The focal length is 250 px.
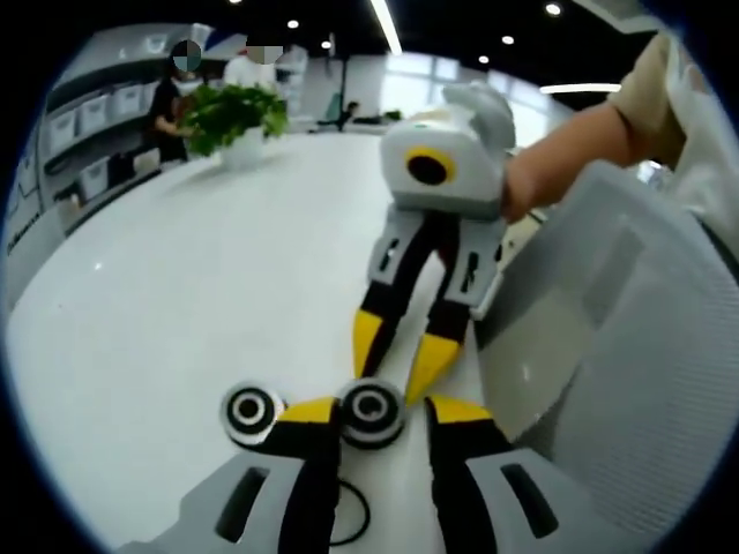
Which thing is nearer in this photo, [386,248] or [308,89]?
[386,248]

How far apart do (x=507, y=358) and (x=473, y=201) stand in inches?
5.67

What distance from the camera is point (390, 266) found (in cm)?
16.7

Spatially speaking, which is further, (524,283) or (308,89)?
(308,89)

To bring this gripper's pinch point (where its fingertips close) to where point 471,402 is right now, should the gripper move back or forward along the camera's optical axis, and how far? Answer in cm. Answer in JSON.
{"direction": "forward", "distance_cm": 3.6}

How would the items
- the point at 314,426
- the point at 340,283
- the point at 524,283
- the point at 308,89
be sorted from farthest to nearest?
the point at 308,89
the point at 340,283
the point at 524,283
the point at 314,426

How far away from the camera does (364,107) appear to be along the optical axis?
147.16 inches

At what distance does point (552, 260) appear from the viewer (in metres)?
0.174

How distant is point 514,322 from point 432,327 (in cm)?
11.4

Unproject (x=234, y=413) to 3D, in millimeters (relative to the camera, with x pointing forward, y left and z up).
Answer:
(108, 82, -75)

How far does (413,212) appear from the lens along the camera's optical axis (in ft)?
0.565

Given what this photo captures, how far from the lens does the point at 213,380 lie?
14.0 centimetres

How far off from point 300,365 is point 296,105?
183.04 inches

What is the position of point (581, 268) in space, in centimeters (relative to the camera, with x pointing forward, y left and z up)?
(14.8, -16.3, 1.2)

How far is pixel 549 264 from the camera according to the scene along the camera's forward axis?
177 millimetres

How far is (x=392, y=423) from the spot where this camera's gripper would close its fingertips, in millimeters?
20

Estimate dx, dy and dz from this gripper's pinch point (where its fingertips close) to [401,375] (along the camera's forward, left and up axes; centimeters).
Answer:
(5.1, -1.3, -0.8)

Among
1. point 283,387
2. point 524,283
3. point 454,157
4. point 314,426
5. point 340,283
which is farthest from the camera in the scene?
point 340,283

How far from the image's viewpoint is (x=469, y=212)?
0.147 meters

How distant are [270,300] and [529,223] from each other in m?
2.739

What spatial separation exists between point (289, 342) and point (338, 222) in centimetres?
21.0

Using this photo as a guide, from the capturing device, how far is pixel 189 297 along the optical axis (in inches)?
7.82

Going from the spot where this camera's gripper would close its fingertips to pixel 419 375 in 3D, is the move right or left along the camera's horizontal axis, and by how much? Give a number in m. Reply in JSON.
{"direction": "right", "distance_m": 0.021}

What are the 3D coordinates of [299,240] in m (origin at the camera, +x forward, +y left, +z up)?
(0.295, 0.099, 0.053)

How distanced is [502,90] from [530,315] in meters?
5.338

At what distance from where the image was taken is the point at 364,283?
0.242 m

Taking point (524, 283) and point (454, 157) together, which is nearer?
point (454, 157)
